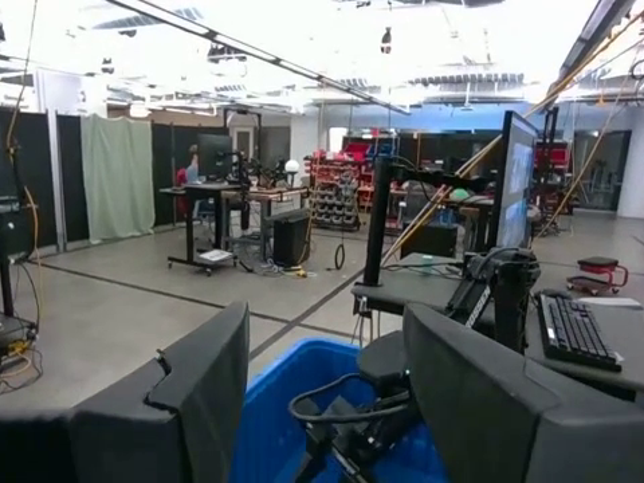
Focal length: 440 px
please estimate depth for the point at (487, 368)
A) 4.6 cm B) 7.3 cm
B
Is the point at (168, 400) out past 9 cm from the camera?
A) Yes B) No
B
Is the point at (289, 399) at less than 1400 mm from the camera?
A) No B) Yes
B
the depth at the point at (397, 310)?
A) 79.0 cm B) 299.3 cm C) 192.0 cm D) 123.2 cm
D
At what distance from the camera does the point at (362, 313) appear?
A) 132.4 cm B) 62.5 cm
A
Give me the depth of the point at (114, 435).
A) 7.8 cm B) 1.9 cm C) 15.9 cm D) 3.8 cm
D
